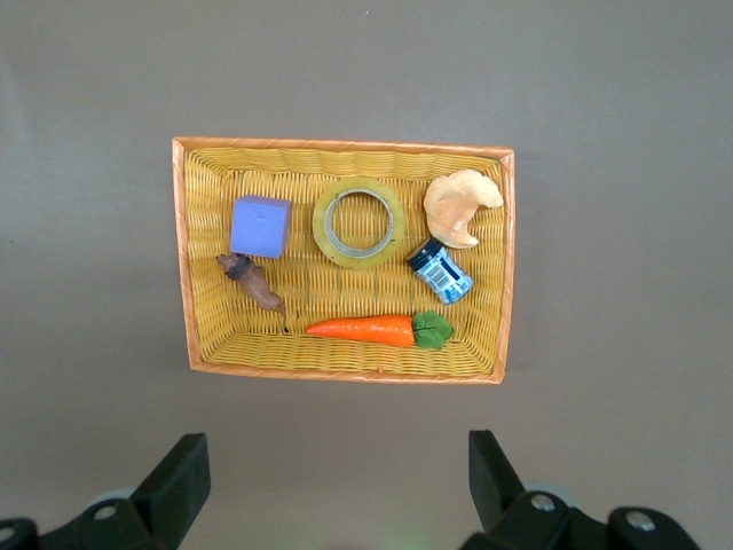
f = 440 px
<question>Suppose a drawer is sized exactly for the yellow basket at pixel (235,338). Could the tape go in it?</question>
<answer>yes</answer>
<question>If I'm setting the yellow basket at pixel (235,338) down, will it need less room than the tape?</question>
<answer>no</answer>
